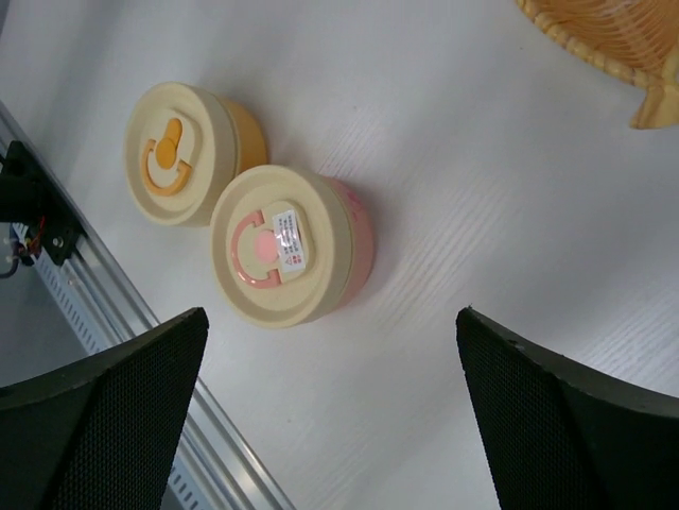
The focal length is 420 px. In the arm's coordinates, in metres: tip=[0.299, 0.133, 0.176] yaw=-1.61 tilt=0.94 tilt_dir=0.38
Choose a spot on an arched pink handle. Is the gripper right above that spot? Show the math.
Arched pink handle: at (256, 218)
Spot straight below the gripper: (445, 279)
Offset right in the image ≈ -0.120 m
Offset up in the image ≈ 0.041 m
Image right, in the arm's axes = (cos(yaw), sin(yaw)) = (cos(-1.61), sin(-1.61)) = (-0.039, -0.999)
Image up, in the arm's axes = (-sin(yaw), cos(yaw)) = (0.999, -0.039)
Move = offset right * image right + offset up * image up = -0.120 * (-0.039, -0.999) + 0.041 * (0.999, -0.039) = (0.046, 0.118) m
New position = tip + move = (0.299, 0.133) + (0.046, 0.118) = (0.345, 0.251) m
Distance to move = sqrt(0.046^2 + 0.118^2) = 0.127 m
Lined up (within 0.02 m)? 0.127 >= 0.02, so no
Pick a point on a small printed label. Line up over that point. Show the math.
Small printed label: at (289, 243)
Spot straight below the gripper: (445, 279)
Offset right in the image ≈ -0.090 m
Offset up in the image ≈ 0.023 m
Image right, in the arm's axes = (cos(yaw), sin(yaw)) = (cos(-1.61), sin(-1.61)) = (-0.039, -0.999)
Image up, in the arm's axes = (-sin(yaw), cos(yaw)) = (0.999, -0.039)
Move = offset right * image right + offset up * image up = -0.090 * (-0.039, -0.999) + 0.023 * (0.999, -0.039) = (0.026, 0.089) m
New position = tip + move = (0.299, 0.133) + (0.026, 0.089) = (0.325, 0.222) m
Distance to move = sqrt(0.026^2 + 0.089^2) = 0.093 m
Lined up before moving (within 0.02 m)? 0.093 >= 0.02, so no
